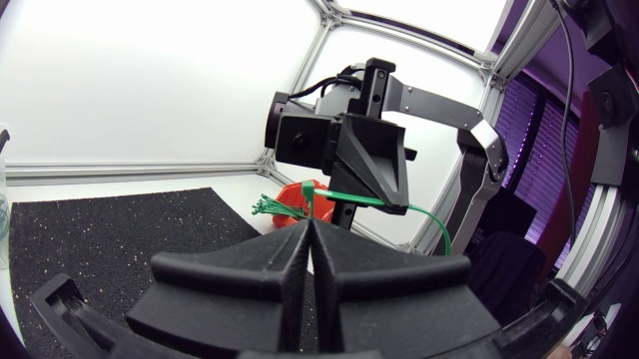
The range from the camera to the spot at pixel <169, 224> is 0.406 metres.
The spot at pixel <187, 115> has a depth from the camera of 0.595 metres.
The vector from the spot at pixel <187, 115> to the spot at pixel <192, 141> has a length of 0.095 metres.
A string stretched from the spot at pixel <222, 18> to the spot at pixel <295, 61> would measure 0.403 metres.
The spot at pixel <222, 18> has a depth from the camera of 0.510 metres.
The distance between the lens and the spot at pixel <231, 190> is 0.714 metres.
The range from the camera to the spot at pixel <295, 61> is 0.867 metres.
Out of the spot at pixel <192, 141> and the spot at pixel <168, 34>, closest to the camera is the spot at pixel <168, 34>.
